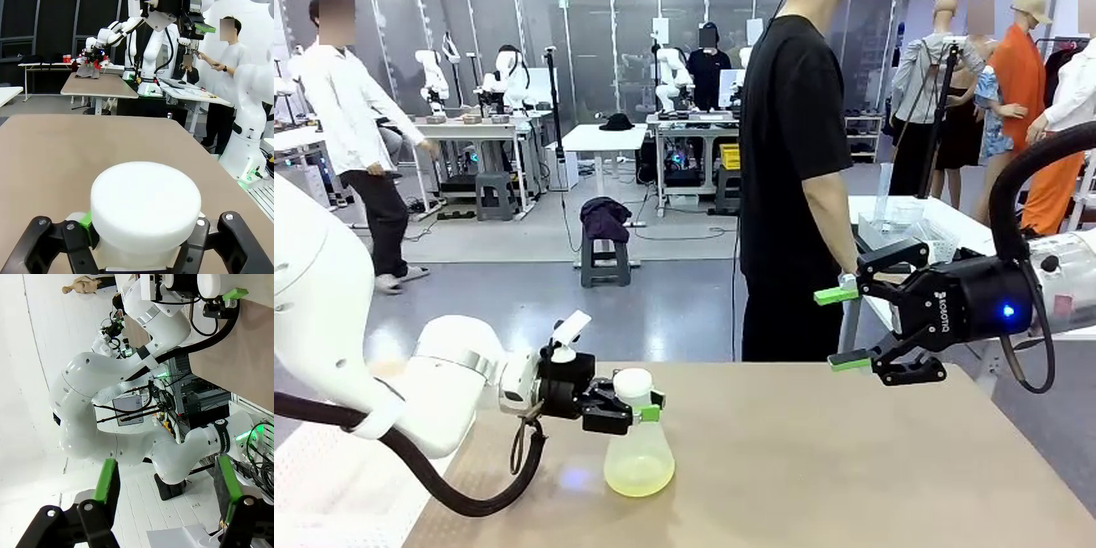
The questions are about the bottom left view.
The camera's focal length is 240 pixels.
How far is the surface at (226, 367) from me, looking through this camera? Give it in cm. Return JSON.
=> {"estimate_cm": 66.0}
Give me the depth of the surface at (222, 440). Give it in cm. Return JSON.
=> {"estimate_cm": 79.4}
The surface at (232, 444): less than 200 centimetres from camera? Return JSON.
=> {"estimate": true}
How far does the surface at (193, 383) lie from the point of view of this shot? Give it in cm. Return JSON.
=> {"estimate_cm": 222.1}
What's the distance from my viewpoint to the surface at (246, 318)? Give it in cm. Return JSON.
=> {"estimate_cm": 49.3}
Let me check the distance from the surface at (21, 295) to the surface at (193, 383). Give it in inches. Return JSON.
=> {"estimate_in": 139.2}
